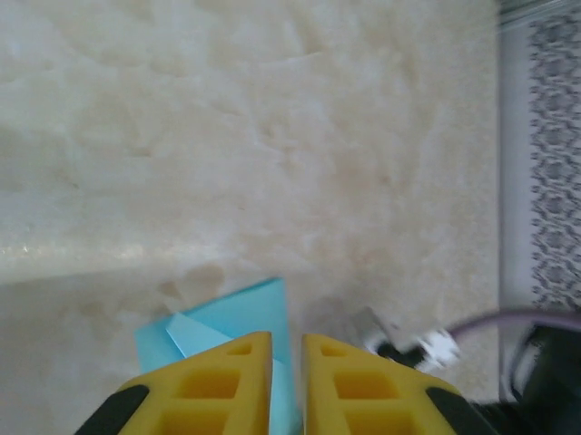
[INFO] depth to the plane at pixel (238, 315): 21.4 centimetres
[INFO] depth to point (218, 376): 7.2 centimetres
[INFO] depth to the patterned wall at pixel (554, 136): 61.1 centimetres
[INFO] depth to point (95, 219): 15.9 centimetres
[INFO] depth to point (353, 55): 30.2 centimetres
